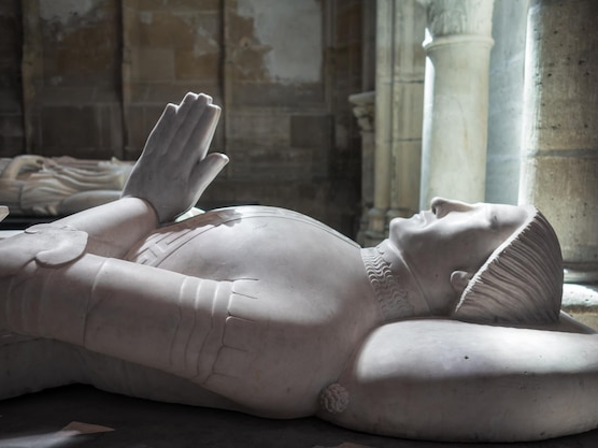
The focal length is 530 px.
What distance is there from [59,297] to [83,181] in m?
3.38

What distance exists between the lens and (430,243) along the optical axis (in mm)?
1678

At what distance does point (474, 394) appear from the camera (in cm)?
137

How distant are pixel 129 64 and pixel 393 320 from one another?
7.07 metres

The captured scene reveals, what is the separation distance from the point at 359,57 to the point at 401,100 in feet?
8.24

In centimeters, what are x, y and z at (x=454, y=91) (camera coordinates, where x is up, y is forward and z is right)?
(87, 343, 102)

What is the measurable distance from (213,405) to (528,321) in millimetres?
1011

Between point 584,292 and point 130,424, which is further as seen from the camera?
point 584,292

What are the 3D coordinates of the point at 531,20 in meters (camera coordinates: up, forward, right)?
(1.01, 2.58, 1.15)

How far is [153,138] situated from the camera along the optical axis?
1926 mm

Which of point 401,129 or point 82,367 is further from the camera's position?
point 401,129

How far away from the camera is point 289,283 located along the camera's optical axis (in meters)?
1.51

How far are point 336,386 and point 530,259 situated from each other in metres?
0.70

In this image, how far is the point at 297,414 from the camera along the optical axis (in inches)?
60.2

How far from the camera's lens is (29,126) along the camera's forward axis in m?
7.71

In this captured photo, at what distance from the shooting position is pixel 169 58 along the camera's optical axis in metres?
7.79

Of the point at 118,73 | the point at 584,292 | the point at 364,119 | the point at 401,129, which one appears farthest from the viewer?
the point at 118,73

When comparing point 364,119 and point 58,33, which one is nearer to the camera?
point 364,119

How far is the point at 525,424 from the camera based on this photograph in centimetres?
138

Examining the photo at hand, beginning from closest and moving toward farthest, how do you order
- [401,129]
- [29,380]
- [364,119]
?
[29,380] → [401,129] → [364,119]

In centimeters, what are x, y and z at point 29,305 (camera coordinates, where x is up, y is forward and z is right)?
(-21, 138, -69)

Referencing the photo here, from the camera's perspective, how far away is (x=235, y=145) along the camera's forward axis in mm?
7719

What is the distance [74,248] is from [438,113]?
8.80ft
